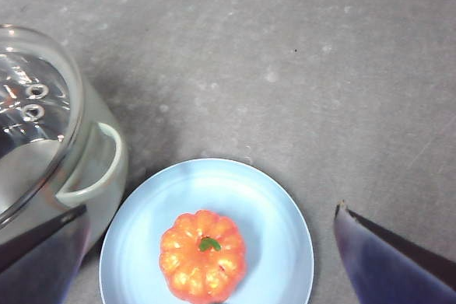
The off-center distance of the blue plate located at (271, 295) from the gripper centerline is 5.5 centimetres right.
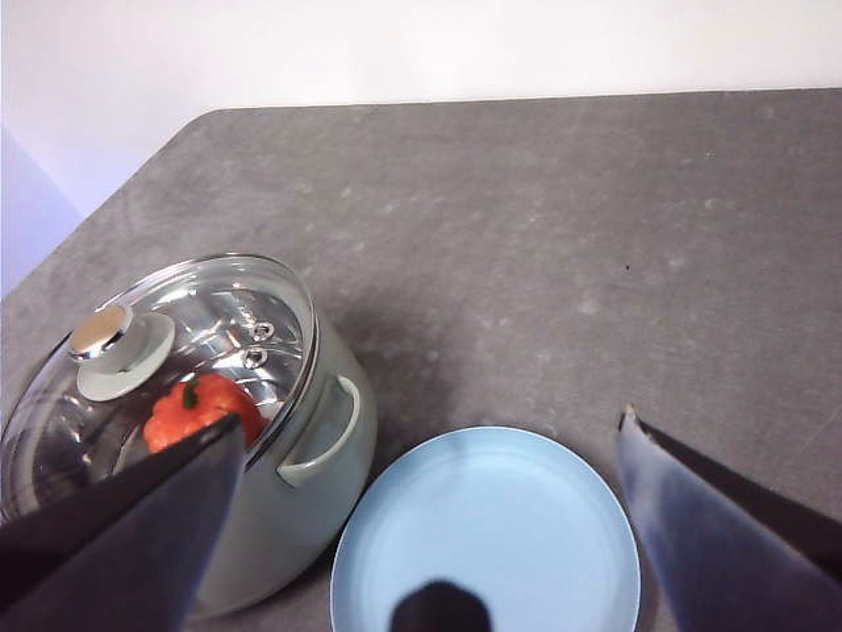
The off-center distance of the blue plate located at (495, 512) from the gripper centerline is 4.6 centimetres right.
